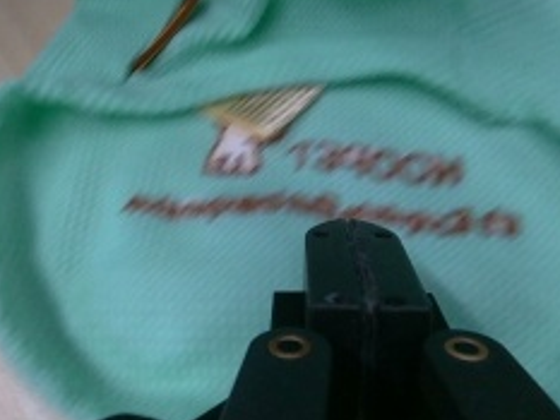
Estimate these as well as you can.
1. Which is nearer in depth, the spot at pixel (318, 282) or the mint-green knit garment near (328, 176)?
The spot at pixel (318, 282).
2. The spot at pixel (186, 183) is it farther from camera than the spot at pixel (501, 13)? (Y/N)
N.
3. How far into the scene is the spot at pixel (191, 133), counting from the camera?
About 137 mm.
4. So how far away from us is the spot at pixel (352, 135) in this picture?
About 124 mm.
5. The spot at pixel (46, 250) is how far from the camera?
About 118 mm.
